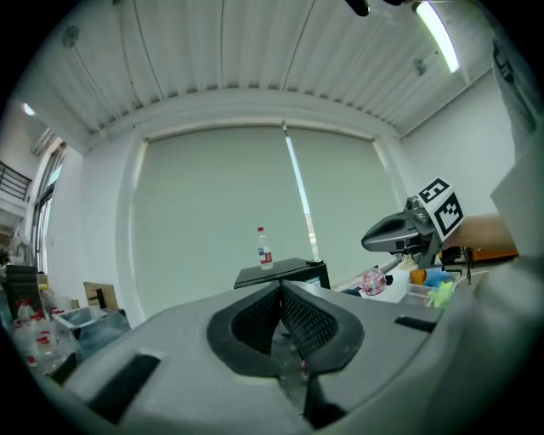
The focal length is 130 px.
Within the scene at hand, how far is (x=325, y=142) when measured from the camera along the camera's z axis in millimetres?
1549

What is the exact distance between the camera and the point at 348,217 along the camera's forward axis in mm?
1368

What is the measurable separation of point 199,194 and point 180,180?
0.891ft

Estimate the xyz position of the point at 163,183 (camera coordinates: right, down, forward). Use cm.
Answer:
(-112.4, -34.4, 102.4)

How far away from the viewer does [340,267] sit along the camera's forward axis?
4.014ft

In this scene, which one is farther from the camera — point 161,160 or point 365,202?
point 365,202

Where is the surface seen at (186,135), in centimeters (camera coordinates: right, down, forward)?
(-104.3, -95.7, 117.2)

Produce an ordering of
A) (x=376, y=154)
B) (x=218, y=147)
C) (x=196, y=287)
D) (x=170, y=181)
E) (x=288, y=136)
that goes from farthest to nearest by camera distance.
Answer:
(x=376, y=154)
(x=288, y=136)
(x=218, y=147)
(x=170, y=181)
(x=196, y=287)

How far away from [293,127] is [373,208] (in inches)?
59.65

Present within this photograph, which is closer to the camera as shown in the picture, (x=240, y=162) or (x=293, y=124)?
(x=240, y=162)

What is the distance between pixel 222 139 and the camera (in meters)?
1.246

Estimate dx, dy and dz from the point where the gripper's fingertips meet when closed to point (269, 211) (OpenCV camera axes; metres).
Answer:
(-0.066, -0.112, 1.081)

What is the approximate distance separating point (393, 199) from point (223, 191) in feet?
8.081

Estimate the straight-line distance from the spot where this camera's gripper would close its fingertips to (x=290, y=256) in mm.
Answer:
1083

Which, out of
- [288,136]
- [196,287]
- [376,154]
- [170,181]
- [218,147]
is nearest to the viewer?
[196,287]

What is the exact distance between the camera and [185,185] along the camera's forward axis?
1.070 m

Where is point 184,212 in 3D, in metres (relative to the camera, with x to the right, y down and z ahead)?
(-0.833, -0.042, 1.021)

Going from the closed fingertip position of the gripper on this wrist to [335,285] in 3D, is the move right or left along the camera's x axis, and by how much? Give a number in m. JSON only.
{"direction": "right", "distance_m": 0.603}

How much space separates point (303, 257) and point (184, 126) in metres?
1.927

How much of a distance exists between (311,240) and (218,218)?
2.903 feet

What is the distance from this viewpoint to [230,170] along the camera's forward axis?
119.3 cm

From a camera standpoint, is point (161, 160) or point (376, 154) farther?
point (376, 154)

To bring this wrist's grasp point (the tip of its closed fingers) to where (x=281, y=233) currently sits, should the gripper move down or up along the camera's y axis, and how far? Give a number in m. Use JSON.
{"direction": "down", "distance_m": 0.092}

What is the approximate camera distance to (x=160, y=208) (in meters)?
0.974

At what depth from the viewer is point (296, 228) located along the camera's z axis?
1.210 meters

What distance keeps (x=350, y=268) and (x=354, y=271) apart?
6.9 centimetres

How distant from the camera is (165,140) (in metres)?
1.106
